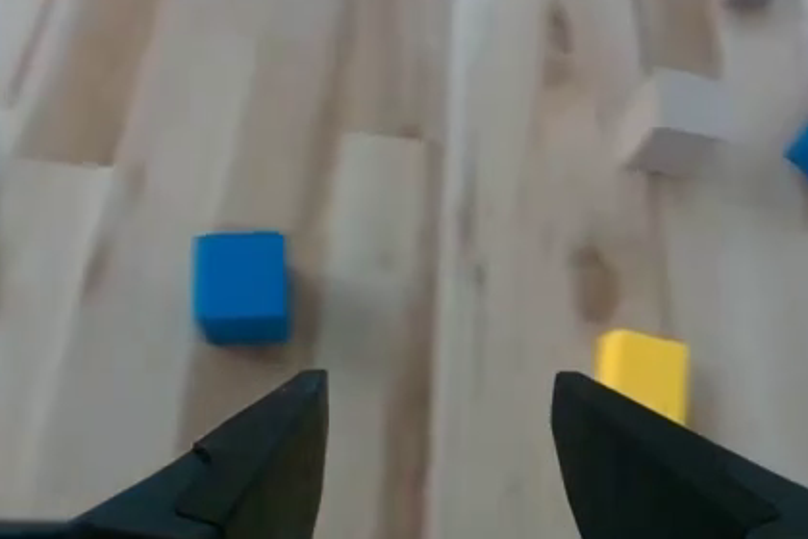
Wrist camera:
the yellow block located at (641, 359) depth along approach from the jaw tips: 10.8 centimetres
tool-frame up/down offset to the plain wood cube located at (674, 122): Up by 3.6 centimetres
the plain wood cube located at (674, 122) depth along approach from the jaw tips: 15.9 centimetres
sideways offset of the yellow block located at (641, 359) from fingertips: Right by 7.9 centimetres
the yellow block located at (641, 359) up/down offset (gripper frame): Down by 4.4 centimetres
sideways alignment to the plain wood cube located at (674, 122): Right by 10.1 centimetres
